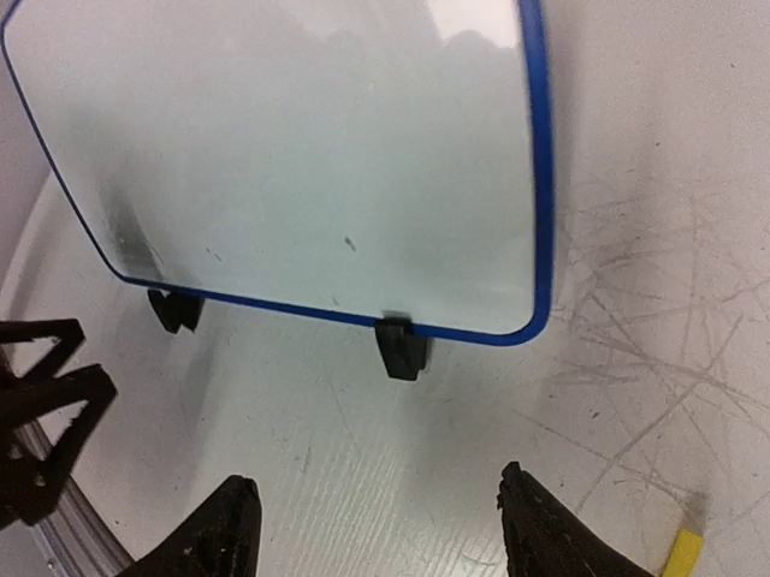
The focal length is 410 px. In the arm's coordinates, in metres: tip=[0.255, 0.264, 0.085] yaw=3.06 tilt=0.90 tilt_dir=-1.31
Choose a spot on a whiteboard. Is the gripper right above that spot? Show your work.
Whiteboard: at (317, 156)
Spot straight below the gripper: (459, 468)
Error right in the image ≈ -0.018 m
Error up in the image ≈ 0.099 m
Image right, in the arm's axes = (cos(yaw), sin(yaw)) = (cos(3.06), sin(3.06)) = (-0.997, 0.082)
Image up, in the arm's axes = (-sin(yaw), cos(yaw)) = (-0.082, -0.997)
Move = error right × image right + error up × image up = -0.018 × (-0.997, 0.082) + 0.099 × (-0.082, -0.997) = (0.010, -0.100) m
Target = tip + move = (0.255, 0.264) + (0.010, -0.100) = (0.265, 0.164) m
Distance to move = √(0.010² + (-0.100)²) = 0.100 m
Lined up (within 0.02 m)? 0.100 ≥ 0.02, so no
